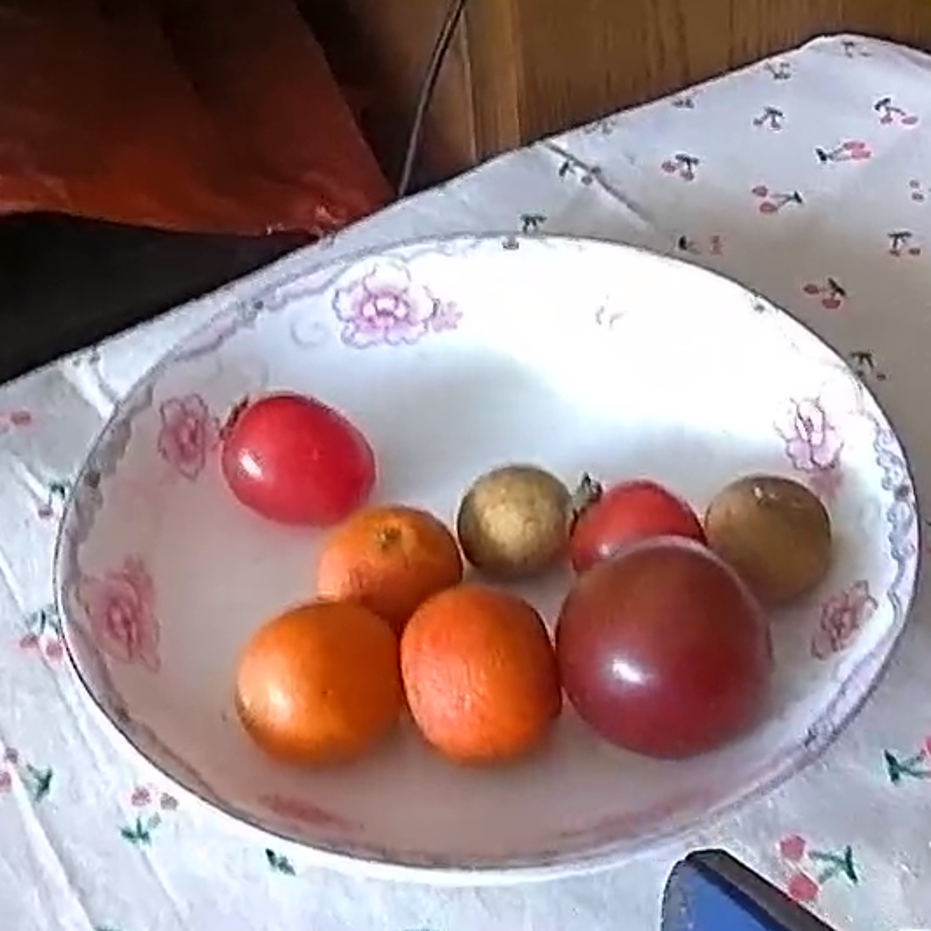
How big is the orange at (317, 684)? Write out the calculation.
Actual span ≈ 3.0 cm
Opposite edges: (236, 684), (400, 684)
Apparent span = 400 - 236 = 164 px
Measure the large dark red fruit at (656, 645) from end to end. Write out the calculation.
Actual span ≈ 3.9 cm
Opposite edges: (602, 563), (722, 743)
Apparent span = sqrt((722 - 602)^2 + (743 - 563)^2) = 216 px
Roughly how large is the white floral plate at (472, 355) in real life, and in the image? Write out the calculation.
Actual span ≈ 17.5 cm
Opposite edges: (58, 554), (917, 554)
Apparent span = 917 - 58 = 859 px
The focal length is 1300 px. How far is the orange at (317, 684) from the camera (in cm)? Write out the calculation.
Depth = focal length * actual span / apparent span = 1300 * 3.0 / 164 = 23.8 cm
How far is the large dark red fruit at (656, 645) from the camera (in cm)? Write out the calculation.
Depth = focal length * actual span / apparent span = 1300 * 3.9 / 216 = 23.5 cm
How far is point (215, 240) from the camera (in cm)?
43.3
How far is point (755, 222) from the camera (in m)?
0.353
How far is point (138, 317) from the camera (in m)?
0.419
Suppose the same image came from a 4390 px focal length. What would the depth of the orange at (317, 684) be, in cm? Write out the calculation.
Depth = focal length * actual span / apparent span = 4390 * 3.0 / 164 = 80.3 cm
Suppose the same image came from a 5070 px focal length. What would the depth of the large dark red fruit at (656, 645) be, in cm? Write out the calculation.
Depth = focal length * actual span / apparent span = 5070 * 3.9 / 216 = 91.5 cm
